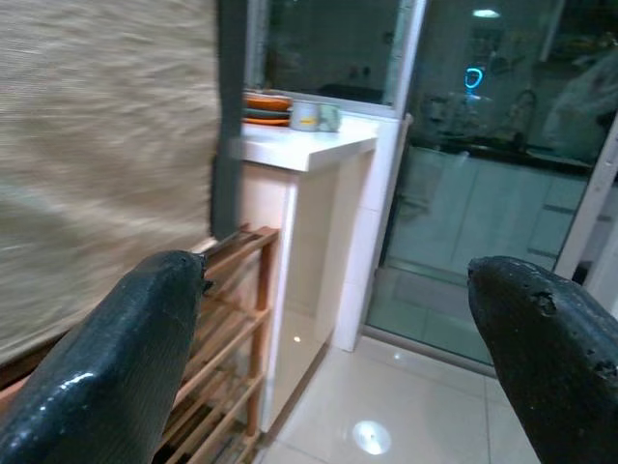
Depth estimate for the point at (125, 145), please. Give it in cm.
I'd estimate 39.3 centimeters.

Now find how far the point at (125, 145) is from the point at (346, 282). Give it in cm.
Close to 98.7 centimeters.

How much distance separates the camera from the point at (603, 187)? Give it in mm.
Roughly 1077 millimeters.

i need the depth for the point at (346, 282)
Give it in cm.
Close to 129.1 centimeters.

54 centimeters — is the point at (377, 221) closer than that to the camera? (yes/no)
No

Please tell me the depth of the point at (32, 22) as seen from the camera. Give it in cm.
29.4 centimeters or so.

